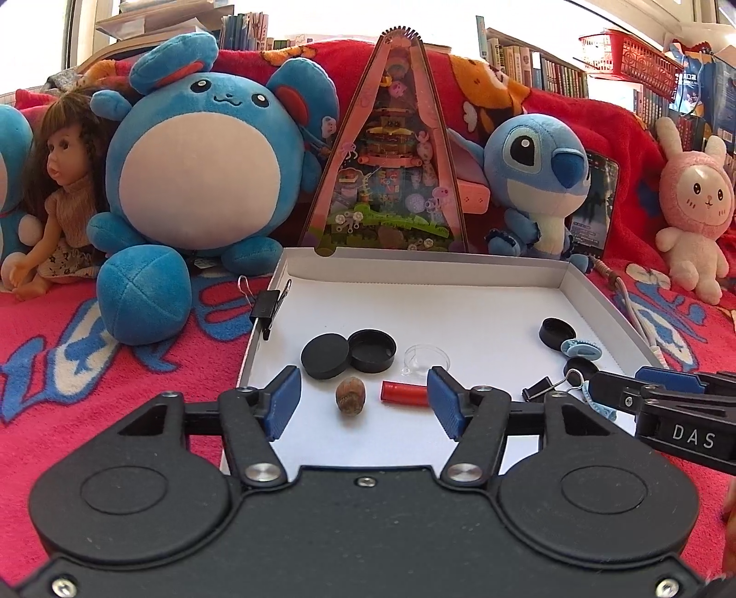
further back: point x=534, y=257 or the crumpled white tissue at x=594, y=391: Can't see any crumpled white tissue
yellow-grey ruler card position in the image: Not in frame
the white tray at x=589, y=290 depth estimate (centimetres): 29
